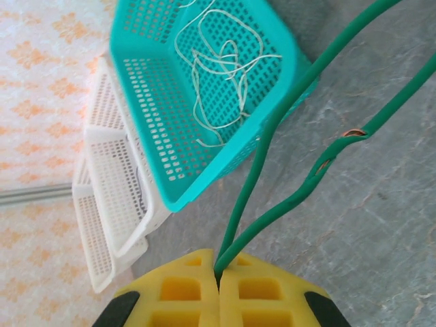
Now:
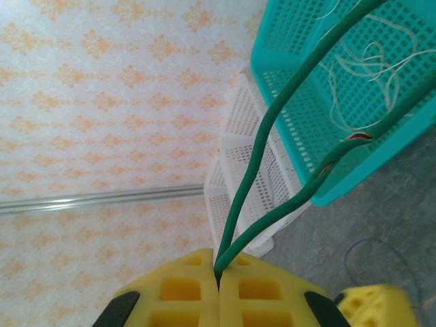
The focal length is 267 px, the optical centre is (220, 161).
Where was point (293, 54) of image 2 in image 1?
[157, 42]
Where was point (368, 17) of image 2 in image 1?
[225, 14]
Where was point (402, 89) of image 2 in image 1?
[252, 91]
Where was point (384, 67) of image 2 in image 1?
[238, 67]
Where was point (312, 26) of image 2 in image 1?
[176, 14]
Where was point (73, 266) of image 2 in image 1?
out of view
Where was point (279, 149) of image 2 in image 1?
[139, 147]
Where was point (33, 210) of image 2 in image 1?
out of view
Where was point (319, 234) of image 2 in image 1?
[187, 235]
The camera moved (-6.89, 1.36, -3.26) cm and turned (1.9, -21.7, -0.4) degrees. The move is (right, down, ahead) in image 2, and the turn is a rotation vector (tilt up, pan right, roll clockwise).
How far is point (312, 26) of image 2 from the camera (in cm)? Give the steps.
In image 1: (176, 14)
Lens distortion: small
Without the rotation = (176, 14) rotated by (-1.9, 21.7, 0.4) degrees = (279, 24)
Disparity in x = 279 − 312 = -33 px
Pixels from centre = 279 − 220 = 59 px
Depth = (focal length × move right − pixels from centre × move ahead) ÷ disparity = (267 × (-6.89) − 59 × (-3.26)) ÷ (-33) = (-1839.63 − (-192.34)) ÷ (-33) = -1647.29 ÷ (-33) = 49.9 cm
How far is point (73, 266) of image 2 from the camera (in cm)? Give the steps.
In image 1: out of view, so can't triangulate
Depth ≈ 79.6 cm
